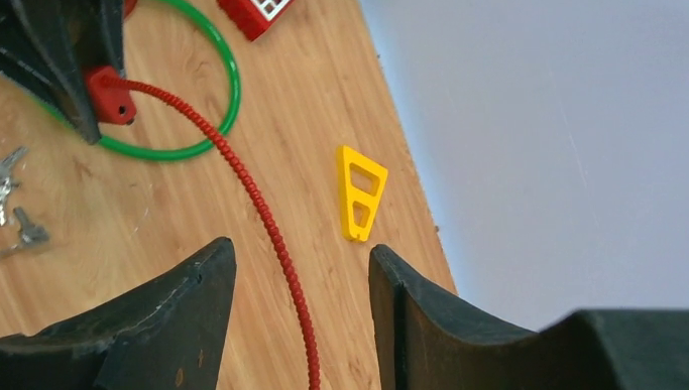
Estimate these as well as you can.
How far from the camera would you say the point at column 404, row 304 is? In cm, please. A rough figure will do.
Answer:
9 centimetres
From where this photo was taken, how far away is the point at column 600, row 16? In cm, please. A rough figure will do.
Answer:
55 centimetres
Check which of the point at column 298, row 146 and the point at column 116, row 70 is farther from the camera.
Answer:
The point at column 298, row 146
